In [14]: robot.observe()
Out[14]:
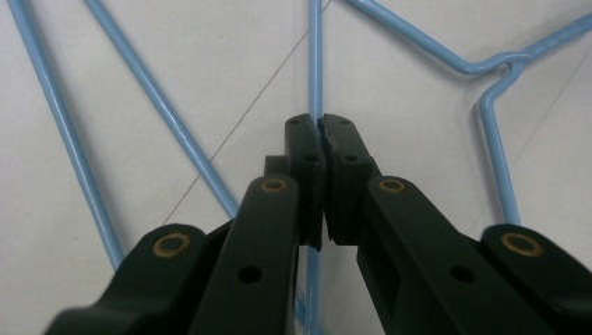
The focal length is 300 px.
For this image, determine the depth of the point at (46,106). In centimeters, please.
10.5 cm.
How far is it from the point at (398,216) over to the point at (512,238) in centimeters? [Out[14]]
2.3 cm.
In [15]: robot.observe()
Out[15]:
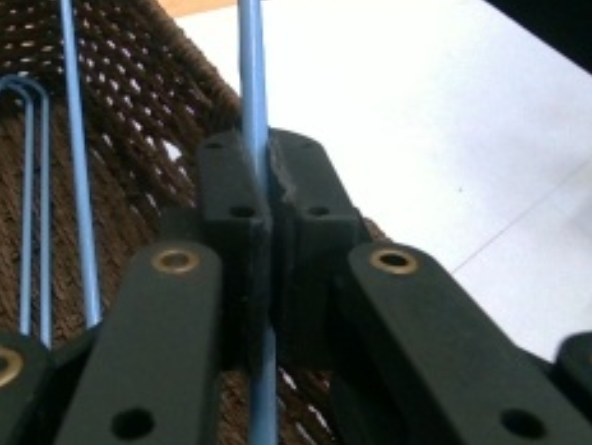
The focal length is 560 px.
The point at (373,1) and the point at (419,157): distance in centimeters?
23.2 cm.
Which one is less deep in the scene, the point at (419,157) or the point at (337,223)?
The point at (337,223).
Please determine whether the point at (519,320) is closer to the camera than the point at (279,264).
No.
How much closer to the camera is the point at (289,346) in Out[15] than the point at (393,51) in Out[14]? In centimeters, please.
2.1 cm.
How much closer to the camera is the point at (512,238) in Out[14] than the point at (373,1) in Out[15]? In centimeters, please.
53.4 cm.
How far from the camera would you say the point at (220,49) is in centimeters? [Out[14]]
10.9 cm.
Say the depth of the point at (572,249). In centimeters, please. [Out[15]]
43.9 cm.
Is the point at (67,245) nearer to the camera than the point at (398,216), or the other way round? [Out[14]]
The point at (398,216).
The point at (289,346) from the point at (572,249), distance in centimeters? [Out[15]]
40.2 cm.
